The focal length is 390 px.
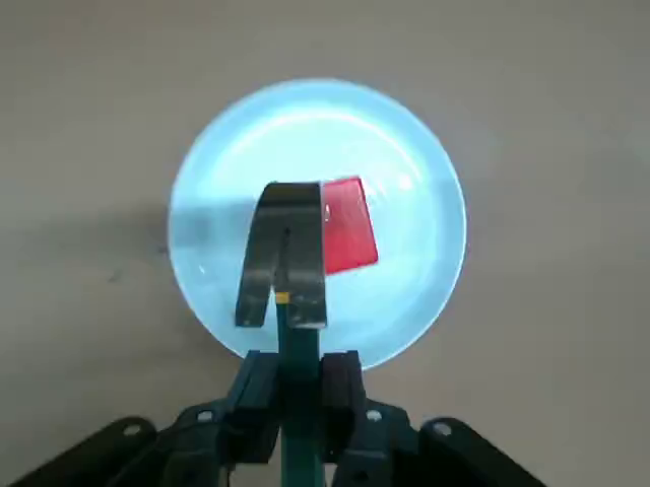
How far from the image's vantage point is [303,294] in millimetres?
114

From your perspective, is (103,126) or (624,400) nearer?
(103,126)

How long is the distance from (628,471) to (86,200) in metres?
0.448

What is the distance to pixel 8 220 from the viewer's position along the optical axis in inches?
9.81

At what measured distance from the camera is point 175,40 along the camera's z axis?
0.815ft

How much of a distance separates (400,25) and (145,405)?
310 millimetres

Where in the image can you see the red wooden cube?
(347, 225)

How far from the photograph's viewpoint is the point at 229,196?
0.257m

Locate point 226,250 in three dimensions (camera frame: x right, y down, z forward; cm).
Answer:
(-6.7, 0.2, 25.9)

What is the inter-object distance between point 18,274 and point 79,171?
7.8 cm

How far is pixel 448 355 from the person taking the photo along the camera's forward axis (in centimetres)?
28.6

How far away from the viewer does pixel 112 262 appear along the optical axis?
258 mm

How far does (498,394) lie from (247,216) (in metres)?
0.225

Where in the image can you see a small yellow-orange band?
(282, 296)

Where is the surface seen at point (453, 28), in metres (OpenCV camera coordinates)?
(0.085, -0.149, 0.264)

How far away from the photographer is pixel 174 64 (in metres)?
0.250

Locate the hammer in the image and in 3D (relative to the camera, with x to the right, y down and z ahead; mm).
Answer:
(300, 345), at (-9, 31, 123)

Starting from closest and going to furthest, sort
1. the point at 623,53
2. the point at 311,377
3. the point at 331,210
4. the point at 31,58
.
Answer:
the point at 311,377 → the point at 331,210 → the point at 31,58 → the point at 623,53

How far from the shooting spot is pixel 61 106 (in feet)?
0.807

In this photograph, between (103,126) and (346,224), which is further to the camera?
(103,126)

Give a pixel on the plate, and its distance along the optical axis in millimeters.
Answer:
(406, 284), 274 millimeters
